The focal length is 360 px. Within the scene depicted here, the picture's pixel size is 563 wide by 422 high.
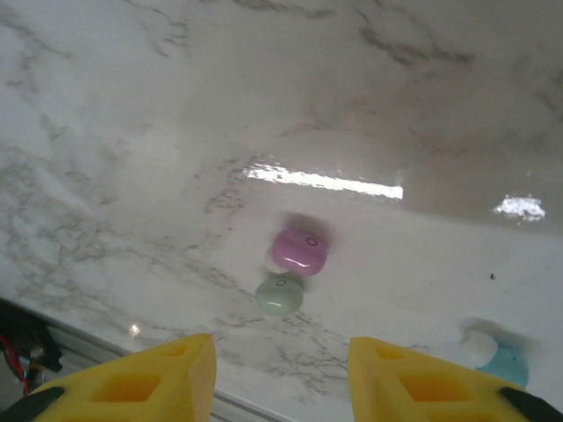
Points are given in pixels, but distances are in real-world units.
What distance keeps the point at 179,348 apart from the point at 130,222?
4.82 inches

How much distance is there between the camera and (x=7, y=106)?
0.593ft

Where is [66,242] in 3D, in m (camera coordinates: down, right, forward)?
(0.020, -0.138, 0.226)

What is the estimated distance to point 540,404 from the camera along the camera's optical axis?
0.059 metres

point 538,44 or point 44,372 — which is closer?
point 538,44

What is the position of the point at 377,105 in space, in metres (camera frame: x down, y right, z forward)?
(-0.031, 0.028, 0.106)

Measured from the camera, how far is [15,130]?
0.188 metres

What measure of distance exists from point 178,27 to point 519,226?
0.411 ft

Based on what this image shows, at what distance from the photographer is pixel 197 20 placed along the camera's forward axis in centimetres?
11.6

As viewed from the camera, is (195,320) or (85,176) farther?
(195,320)

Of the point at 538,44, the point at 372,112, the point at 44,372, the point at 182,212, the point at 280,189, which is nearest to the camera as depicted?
the point at 538,44

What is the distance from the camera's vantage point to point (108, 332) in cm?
26.8

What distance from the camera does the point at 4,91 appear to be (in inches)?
6.91

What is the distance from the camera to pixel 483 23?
3.38 inches

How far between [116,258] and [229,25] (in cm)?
15.5

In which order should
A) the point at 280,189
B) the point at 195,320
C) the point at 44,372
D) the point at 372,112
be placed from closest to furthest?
the point at 372,112
the point at 280,189
the point at 195,320
the point at 44,372

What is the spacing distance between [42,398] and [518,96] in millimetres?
122

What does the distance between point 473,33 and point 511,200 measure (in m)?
0.047

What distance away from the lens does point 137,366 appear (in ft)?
0.234

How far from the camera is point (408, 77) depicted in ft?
0.323

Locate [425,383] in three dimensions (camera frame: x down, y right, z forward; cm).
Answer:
(3.4, 2.9, 7.0)

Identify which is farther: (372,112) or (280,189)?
(280,189)

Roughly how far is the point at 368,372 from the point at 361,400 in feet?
0.038
